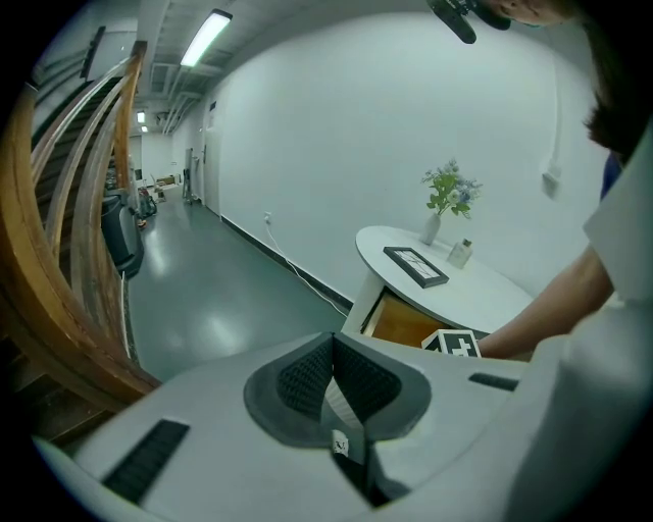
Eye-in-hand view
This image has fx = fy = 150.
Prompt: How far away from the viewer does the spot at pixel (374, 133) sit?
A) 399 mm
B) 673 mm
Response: B) 673 mm

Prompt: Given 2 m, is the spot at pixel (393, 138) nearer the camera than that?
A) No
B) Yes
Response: B) Yes

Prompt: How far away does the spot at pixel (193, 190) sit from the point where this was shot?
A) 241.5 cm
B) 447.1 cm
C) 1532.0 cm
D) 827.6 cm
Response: A) 241.5 cm

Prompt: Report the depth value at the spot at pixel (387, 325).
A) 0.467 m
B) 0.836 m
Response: A) 0.467 m

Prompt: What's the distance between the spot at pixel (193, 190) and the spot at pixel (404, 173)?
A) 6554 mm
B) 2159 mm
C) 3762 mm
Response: C) 3762 mm

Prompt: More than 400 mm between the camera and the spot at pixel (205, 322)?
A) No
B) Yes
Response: B) Yes

